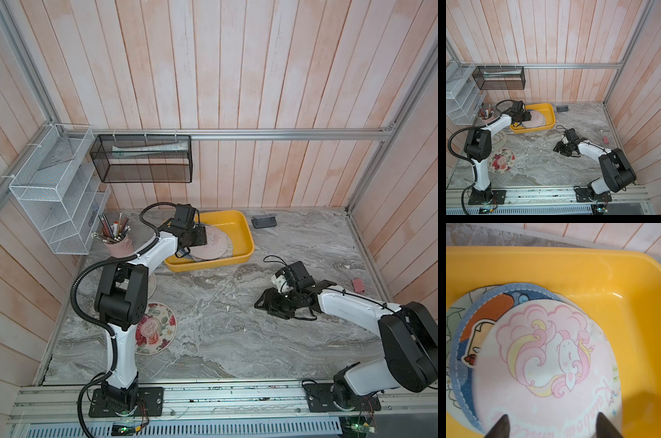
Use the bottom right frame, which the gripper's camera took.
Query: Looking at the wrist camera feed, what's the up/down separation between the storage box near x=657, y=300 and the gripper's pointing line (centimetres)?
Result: up 4.5 cm
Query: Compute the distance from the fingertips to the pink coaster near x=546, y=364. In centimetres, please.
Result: 7.0 cm
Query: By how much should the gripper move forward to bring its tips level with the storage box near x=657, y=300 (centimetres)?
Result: 14.1 cm
